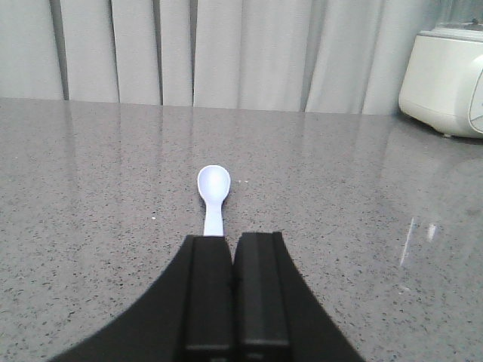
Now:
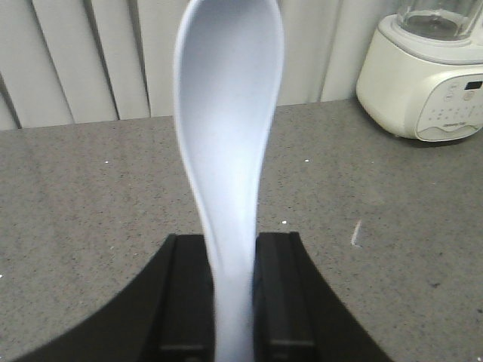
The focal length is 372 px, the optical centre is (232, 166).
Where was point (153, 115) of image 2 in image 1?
[195, 105]
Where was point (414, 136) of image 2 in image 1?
[468, 127]
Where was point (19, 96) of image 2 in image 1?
[75, 67]
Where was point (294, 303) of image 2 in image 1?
on the gripper
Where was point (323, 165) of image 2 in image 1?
[370, 146]
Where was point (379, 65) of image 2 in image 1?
[424, 63]
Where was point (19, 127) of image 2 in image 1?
[66, 99]
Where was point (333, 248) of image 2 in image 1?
[390, 193]
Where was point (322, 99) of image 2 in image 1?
[364, 112]
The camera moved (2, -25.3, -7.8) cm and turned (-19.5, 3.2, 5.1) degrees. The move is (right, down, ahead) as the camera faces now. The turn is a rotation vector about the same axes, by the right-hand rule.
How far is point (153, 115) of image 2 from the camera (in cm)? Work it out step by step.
Same point in image 1: (195, 105)
Lens distortion: small
Corrected for the turn = (195, 105) rotated by (19.5, -3.2, -5.1) degrees = (156, -34)
Shift in y = -34 - 115 = -149 px
Pixels from centre = -34 - 166 = -200 px
Depth = (focal length * move down - pixels from centre * move ahead) / shift = (372 * (-25.3) - (-200) * (-7.8)) / (-149) = (-9411.6 - 1560) / (-149) = -10971.6 / (-149) = 73.6 cm
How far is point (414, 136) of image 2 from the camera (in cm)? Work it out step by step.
Same point in image 1: (468, 127)
Lens distortion: small
Corrected for the turn = (468, 127) rotated by (19.5, -3.2, -5.1) degrees = (453, -30)
Shift in y = -30 - 136 = -166 px
Pixels from centre = -30 - 166 = -196 px
Depth = (focal length * move down - pixels from centre * move ahead) / shift = (372 * (-25.3) - (-196) * (-7.8)) / (-166) = (-9411.6 - 1528.8) / (-166) = -10940.4 / (-166) = 65.9 cm
